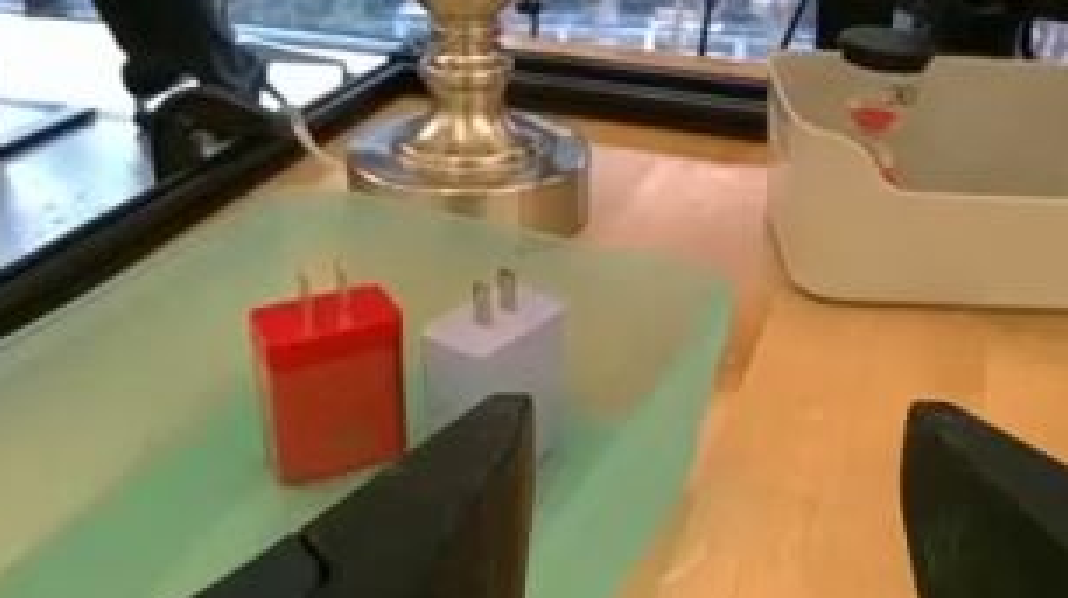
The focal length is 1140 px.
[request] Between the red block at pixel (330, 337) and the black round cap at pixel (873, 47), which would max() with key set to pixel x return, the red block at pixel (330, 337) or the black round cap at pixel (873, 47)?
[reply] the black round cap
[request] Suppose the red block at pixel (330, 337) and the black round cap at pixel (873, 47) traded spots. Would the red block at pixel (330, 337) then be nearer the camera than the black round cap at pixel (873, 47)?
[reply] no
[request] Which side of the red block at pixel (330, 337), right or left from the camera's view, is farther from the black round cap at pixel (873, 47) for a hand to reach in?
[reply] left
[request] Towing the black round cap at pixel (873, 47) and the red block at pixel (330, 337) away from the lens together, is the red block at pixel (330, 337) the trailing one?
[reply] yes
